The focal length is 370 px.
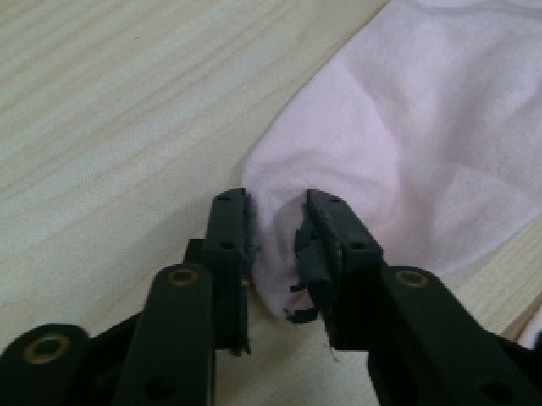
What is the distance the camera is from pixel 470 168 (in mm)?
106

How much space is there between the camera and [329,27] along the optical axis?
0.133m

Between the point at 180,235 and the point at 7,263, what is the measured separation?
50mm

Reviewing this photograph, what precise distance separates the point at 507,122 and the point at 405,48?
3.8cm

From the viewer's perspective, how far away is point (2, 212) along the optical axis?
4.07 inches

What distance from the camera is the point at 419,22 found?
11.7cm

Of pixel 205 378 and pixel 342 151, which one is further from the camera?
pixel 342 151

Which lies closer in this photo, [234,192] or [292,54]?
[234,192]

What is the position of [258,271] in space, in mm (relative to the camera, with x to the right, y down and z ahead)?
(-3, 17, 92)

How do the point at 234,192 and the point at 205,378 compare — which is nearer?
the point at 205,378

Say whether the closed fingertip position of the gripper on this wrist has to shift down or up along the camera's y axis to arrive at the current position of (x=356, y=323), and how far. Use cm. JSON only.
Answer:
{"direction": "down", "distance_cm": 1.7}

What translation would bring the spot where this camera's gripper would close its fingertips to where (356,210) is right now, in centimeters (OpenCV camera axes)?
(2.1, -0.5, -1.3)

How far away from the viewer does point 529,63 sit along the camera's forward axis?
12.8 centimetres

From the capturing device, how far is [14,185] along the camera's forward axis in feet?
0.347

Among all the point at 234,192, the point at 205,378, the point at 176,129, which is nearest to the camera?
the point at 205,378

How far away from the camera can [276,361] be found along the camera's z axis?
0.106m

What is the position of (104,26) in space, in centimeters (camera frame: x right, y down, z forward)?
(-5.7, -6.0, 12.1)

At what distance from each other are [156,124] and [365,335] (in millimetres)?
86

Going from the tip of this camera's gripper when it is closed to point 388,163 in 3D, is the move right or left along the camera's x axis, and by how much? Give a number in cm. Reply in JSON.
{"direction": "right", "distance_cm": 3.2}

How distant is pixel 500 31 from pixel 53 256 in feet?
0.509

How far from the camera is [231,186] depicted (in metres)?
0.111

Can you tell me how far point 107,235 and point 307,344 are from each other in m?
0.067

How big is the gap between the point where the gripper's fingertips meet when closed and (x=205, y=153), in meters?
0.033

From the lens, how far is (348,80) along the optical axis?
12.5cm

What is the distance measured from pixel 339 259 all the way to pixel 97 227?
2.89 inches

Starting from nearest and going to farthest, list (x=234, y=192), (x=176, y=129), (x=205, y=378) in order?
1. (x=205, y=378)
2. (x=234, y=192)
3. (x=176, y=129)

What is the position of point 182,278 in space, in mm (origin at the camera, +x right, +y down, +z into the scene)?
(-17, 14, 68)
